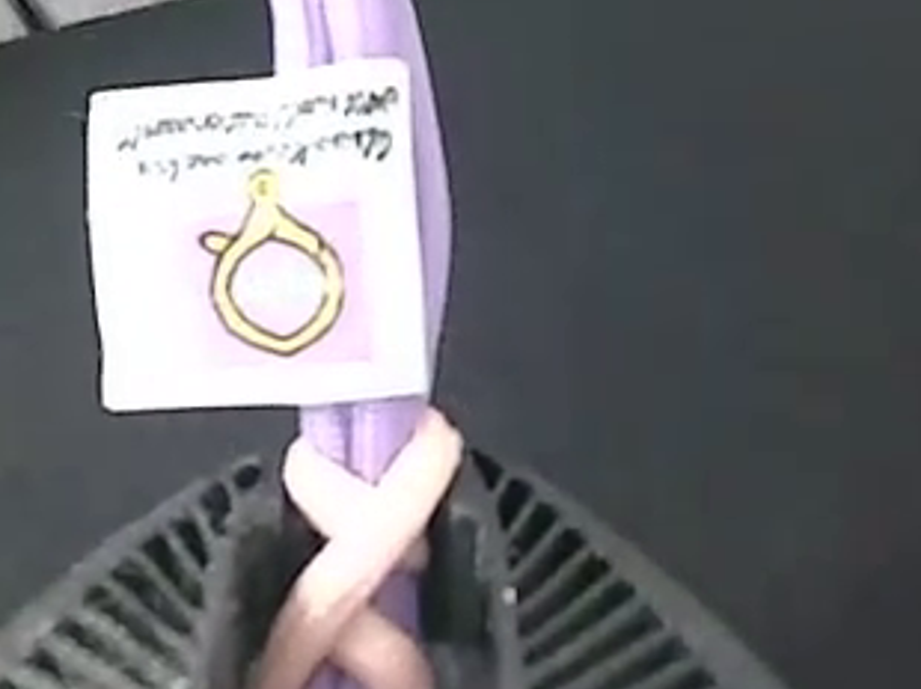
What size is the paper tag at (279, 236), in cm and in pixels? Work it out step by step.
True size ≈ 3.0 cm
Edges: (93, 250), (416, 226)
Size in pixels = sqrt((416 - 93)^2 + (250 - 226)^2) = 324 px
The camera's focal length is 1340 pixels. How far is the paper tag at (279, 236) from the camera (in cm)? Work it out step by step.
Depth = focal length * true size / size in pixels = 1340 * 3.0 / 324 = 12.4 cm
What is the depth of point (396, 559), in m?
0.123
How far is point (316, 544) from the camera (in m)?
0.126
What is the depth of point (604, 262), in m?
0.374
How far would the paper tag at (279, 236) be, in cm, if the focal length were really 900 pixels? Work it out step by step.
Depth = focal length * true size / size in pixels = 900 * 3.0 / 324 = 8.3 cm
